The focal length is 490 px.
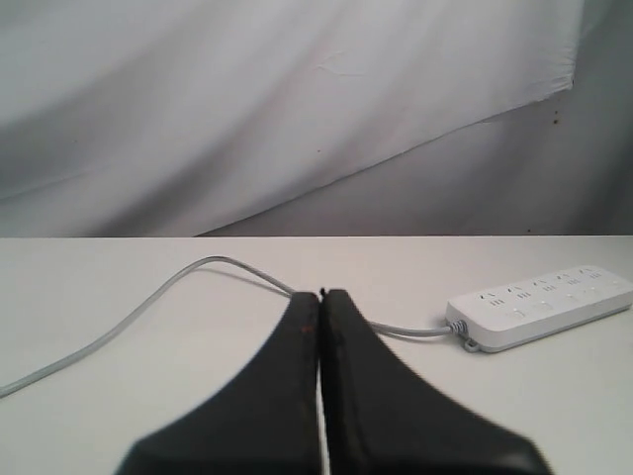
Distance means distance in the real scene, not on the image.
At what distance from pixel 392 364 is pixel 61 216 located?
921 millimetres

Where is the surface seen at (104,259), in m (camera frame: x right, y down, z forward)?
(-0.272, 0.057, 0.633)

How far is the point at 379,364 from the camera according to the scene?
0.266 ft

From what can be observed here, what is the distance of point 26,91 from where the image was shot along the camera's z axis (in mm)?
789

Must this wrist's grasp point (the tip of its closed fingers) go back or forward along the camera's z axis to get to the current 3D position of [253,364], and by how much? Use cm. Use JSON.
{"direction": "back", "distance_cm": 3.8}

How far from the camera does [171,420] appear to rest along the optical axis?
390 millimetres

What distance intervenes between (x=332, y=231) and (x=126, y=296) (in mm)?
530

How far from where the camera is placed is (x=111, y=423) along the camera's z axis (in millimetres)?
386

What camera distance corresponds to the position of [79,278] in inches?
23.14

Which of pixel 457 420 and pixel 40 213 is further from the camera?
pixel 40 213

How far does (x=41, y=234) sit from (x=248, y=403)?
94.4cm

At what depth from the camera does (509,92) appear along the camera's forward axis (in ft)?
3.224

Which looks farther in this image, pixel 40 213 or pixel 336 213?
pixel 336 213

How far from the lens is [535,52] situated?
3.138ft

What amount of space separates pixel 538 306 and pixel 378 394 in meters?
0.518

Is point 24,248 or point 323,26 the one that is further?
point 323,26

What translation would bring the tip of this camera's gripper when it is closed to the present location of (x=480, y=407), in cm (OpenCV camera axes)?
(13.9, 13.1, 29.7)

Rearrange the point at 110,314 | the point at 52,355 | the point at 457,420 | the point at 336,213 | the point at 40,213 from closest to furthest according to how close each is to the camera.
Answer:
the point at 457,420, the point at 52,355, the point at 110,314, the point at 40,213, the point at 336,213

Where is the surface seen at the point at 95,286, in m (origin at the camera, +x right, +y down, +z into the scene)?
(-0.256, 0.083, 0.572)

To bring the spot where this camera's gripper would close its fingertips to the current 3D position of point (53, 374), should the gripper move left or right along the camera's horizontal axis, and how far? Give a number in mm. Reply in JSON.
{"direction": "left", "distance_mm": 232}

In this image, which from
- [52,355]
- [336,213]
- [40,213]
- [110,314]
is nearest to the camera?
[52,355]

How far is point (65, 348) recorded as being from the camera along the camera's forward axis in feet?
1.529

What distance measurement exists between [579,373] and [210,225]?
0.680 meters

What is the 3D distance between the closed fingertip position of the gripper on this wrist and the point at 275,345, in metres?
0.034

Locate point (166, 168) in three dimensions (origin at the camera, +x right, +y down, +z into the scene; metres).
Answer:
(-0.270, -0.085, 0.889)

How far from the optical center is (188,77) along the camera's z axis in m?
0.842

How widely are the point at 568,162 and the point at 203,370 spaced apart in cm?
92.8
